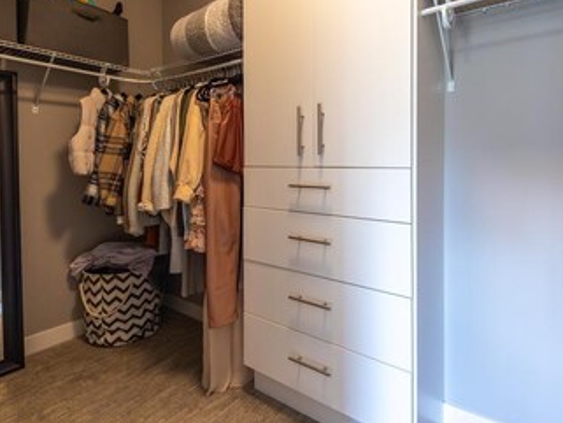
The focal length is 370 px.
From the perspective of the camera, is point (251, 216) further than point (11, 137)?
No

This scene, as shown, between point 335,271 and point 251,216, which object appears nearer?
point 335,271

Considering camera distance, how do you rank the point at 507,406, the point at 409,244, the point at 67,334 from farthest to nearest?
the point at 67,334, the point at 507,406, the point at 409,244

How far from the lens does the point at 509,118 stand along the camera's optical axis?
1245 mm

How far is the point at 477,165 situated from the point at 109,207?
73.4 inches

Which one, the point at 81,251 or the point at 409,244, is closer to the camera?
the point at 409,244

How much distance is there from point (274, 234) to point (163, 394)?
3.19 feet

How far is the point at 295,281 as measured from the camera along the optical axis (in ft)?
5.06

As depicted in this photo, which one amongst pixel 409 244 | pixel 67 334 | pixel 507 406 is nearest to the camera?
pixel 409 244

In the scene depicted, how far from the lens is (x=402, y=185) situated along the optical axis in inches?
46.3

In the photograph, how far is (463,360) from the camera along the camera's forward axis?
4.90 feet

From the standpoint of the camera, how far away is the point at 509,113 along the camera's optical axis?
1.24 metres

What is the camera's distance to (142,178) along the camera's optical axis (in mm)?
1980

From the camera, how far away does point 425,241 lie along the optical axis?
1266mm

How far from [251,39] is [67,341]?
2085 mm

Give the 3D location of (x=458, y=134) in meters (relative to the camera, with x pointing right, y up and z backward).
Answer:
(0.72, 0.32, -1.37)

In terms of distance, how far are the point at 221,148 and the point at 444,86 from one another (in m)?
0.98

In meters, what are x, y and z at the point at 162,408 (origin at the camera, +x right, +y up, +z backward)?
(-0.49, -0.84, -1.85)

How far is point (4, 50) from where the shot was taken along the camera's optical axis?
202cm

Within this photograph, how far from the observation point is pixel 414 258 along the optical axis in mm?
1191

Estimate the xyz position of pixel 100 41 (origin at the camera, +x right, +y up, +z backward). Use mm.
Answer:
(-1000, 996, -2154)

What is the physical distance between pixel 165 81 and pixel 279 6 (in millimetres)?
1390

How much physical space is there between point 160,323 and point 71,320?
20.0 inches
